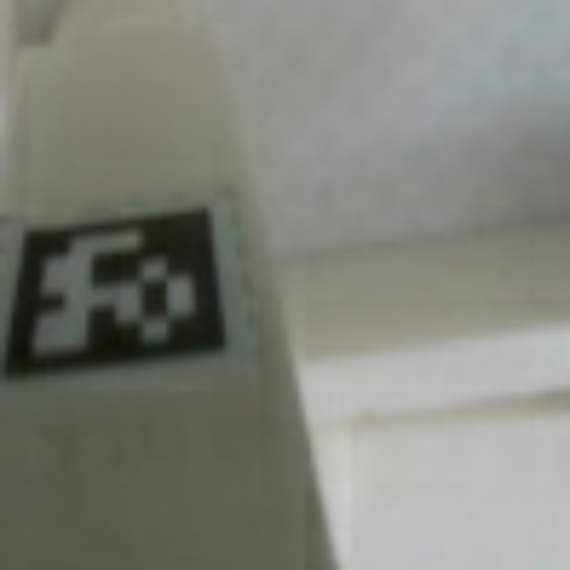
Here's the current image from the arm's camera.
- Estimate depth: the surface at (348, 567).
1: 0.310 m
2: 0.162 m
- 2
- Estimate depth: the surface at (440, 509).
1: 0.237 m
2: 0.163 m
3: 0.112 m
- 2
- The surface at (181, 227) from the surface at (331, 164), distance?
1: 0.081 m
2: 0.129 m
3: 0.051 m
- 1
